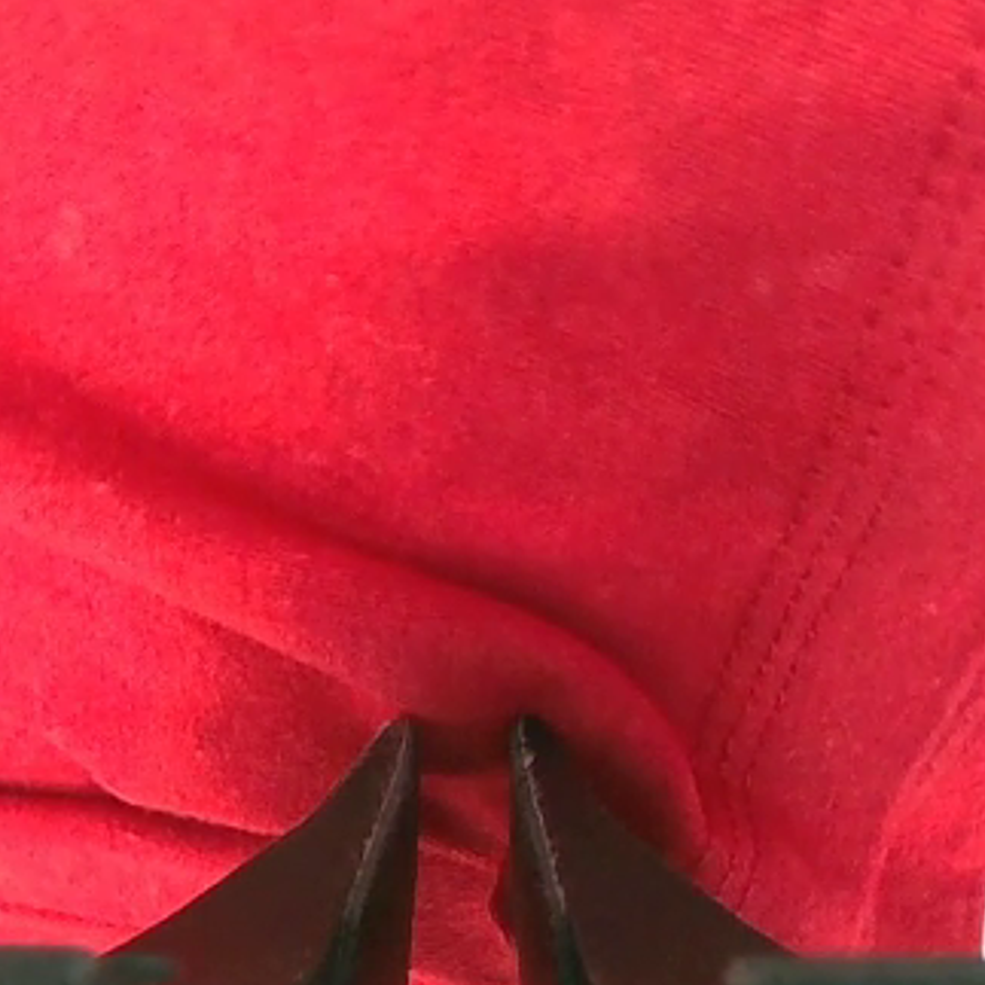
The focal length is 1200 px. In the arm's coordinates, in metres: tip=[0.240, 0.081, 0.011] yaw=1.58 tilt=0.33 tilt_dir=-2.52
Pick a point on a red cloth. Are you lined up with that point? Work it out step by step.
Red cloth: at (129, 321)
Spot straight below the gripper: (462, 747)
Gap right in the image ≈ -0.036 m
Gap up in the image ≈ 0.053 m
Image right, in the arm's axes = (cos(yaw), sin(yaw)) = (cos(1.58), sin(1.58)) = (-0.009, 1.000)
Image up, in the arm's axes = (-sin(yaw), cos(yaw)) = (-1.000, -0.009)
Move = gap right × image right + gap up × image up = -0.036 × (-0.009, 1.000) + 0.053 × (-1.000, -0.009) = (-0.053, -0.036) m
Target = tip + move = (0.240, 0.081) + (-0.053, -0.036) = (0.187, 0.045) m
Distance to move = √((-0.053)² + (-0.036)²) = 0.064 m
Lined up (within 0.02 m)? 0.064 ≥ 0.02, so no
